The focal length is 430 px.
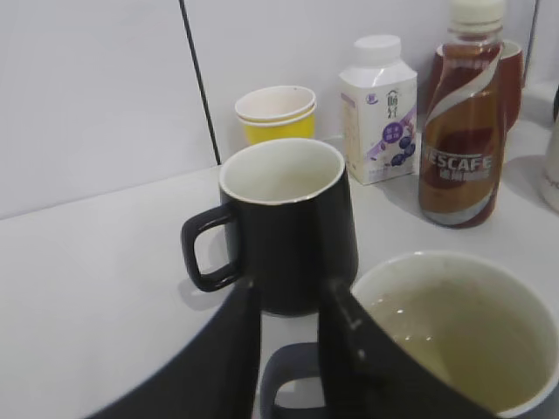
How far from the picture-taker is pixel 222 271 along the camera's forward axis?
10.98 inches

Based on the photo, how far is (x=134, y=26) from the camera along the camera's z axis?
38.3cm

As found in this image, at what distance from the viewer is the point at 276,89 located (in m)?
0.405

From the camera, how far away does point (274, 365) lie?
179 millimetres

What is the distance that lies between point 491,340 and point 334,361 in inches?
4.99

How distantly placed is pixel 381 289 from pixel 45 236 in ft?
1.053

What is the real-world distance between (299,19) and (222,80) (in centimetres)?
9.7

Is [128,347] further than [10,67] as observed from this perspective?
No

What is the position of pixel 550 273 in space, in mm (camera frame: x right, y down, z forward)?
(178, 52, 285)

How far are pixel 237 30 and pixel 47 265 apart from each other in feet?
0.877

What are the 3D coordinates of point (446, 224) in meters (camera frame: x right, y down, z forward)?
(0.131, 0.024, 0.339)

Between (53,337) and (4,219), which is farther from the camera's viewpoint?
(4,219)

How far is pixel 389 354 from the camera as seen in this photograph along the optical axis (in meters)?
0.079

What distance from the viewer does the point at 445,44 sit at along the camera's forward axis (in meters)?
0.289

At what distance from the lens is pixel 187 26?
398 mm

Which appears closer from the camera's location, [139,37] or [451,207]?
[451,207]

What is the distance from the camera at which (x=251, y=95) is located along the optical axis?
39.7 cm
